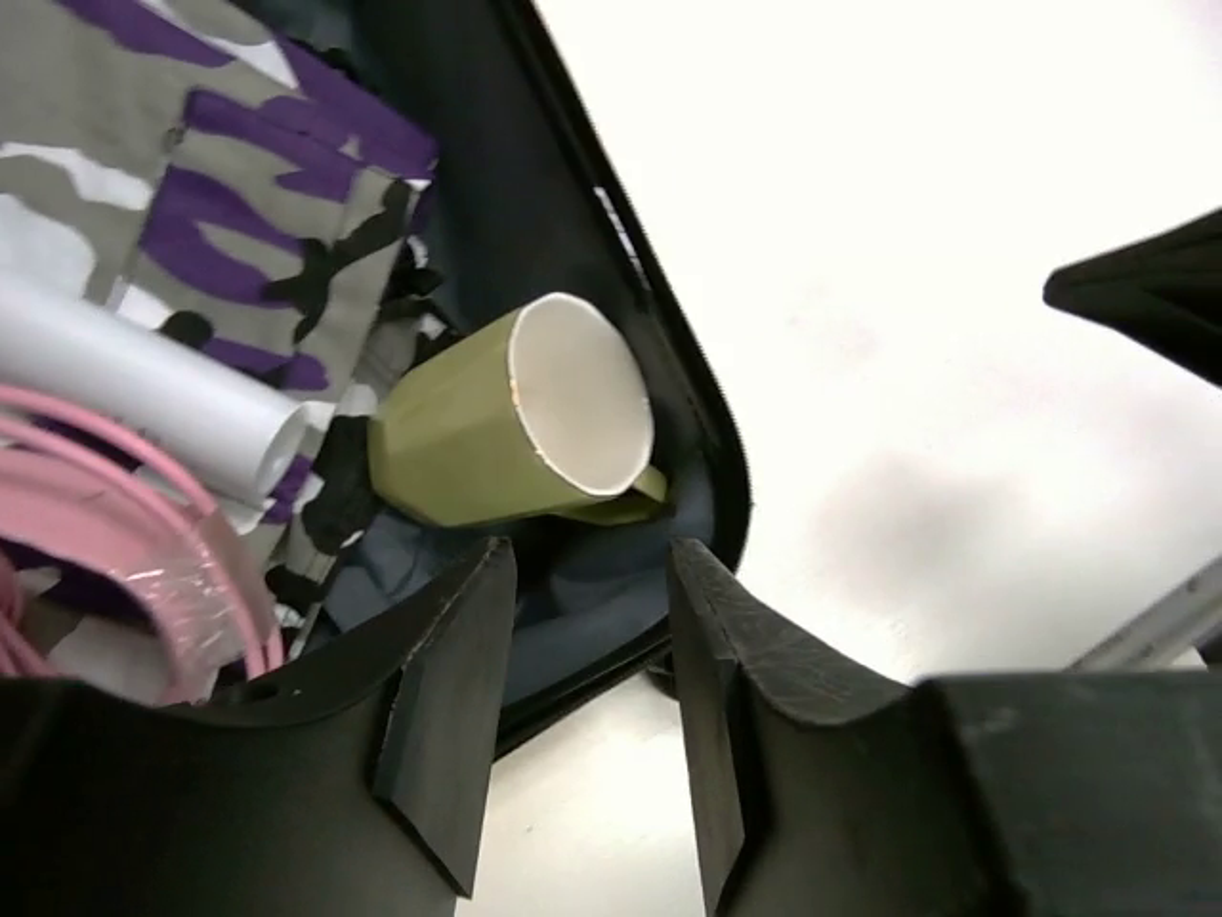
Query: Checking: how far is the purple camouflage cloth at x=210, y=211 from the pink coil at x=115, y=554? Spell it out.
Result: one hundred sixty-three millimetres
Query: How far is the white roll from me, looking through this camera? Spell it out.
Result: two hundred seventy-six millimetres
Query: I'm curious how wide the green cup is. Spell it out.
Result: eighty-three millimetres
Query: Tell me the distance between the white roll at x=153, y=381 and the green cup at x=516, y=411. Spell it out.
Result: one hundred thirty-eight millimetres
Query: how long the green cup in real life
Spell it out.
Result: one hundred eighteen millimetres
